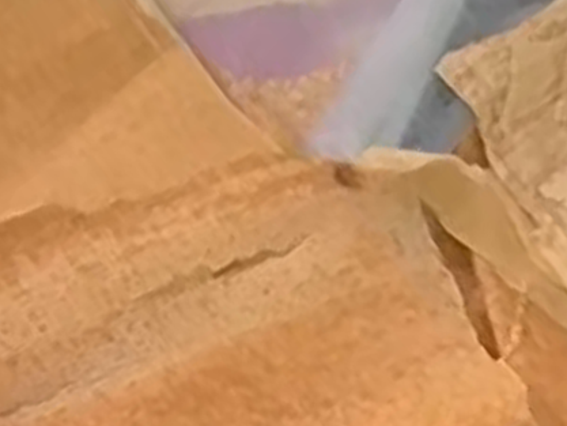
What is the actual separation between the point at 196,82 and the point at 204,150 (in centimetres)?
5.3

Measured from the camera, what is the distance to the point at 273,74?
60.2cm

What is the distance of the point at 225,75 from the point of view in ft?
1.978

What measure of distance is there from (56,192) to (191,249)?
69 mm

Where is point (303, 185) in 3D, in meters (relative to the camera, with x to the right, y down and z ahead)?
(0.009, -0.012, 0.508)

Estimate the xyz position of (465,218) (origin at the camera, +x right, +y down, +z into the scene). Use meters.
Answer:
(0.085, 0.003, 0.529)

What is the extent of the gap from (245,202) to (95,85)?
10.9 cm

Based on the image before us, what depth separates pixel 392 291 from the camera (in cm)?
49.6

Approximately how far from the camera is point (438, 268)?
0.507 m

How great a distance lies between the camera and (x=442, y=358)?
485 millimetres

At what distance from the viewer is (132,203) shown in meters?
0.494

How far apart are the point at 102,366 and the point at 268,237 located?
0.097 metres

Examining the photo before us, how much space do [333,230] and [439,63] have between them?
119mm

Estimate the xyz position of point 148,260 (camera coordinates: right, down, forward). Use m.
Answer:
(-0.060, 0.021, 0.481)

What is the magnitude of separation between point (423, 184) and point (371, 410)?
0.116m

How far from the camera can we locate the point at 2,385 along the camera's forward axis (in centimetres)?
44.8

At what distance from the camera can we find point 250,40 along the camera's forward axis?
2.007 feet

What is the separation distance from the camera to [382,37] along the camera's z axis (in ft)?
1.919
